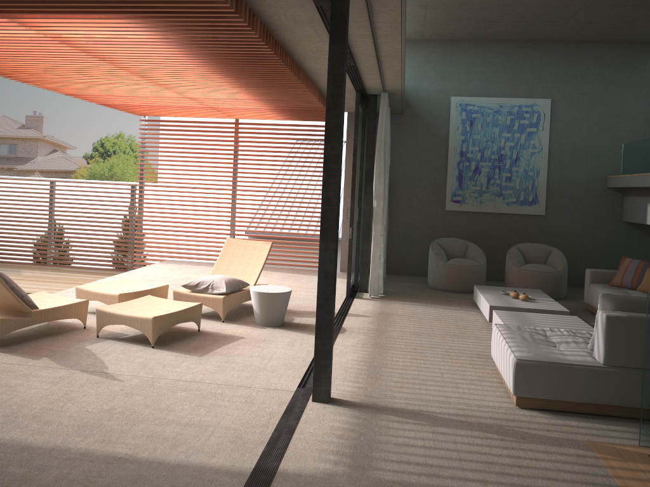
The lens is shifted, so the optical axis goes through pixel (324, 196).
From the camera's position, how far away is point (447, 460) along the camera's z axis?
3236 millimetres

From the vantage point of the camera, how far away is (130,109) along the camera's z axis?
996 centimetres

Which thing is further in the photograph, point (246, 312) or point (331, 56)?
point (246, 312)

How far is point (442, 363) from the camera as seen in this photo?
5.08 metres

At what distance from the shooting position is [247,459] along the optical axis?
3.17m

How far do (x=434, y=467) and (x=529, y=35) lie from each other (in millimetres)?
8264

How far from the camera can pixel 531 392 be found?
4013 millimetres

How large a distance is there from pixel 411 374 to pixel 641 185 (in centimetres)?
565

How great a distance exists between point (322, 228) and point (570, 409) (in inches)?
86.9

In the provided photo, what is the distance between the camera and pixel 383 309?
23.7ft

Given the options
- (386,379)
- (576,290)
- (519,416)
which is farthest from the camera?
(576,290)

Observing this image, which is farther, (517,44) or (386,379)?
(517,44)

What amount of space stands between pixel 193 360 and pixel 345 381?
1.37m

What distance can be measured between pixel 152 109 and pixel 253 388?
6.73m

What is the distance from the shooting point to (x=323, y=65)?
6.51m

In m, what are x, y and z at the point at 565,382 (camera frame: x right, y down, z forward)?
(1.70, 1.32, 3.98)

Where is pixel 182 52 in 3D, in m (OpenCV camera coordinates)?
(-1.37, -1.38, 5.39)

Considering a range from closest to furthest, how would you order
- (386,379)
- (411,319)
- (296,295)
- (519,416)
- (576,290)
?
(519,416) < (386,379) < (411,319) < (296,295) < (576,290)

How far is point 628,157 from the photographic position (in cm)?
941

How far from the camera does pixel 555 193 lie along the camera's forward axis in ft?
32.5

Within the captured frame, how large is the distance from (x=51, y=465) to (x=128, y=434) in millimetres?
488

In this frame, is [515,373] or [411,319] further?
[411,319]

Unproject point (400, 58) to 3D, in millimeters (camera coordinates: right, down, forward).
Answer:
(799, -1472, 5957)
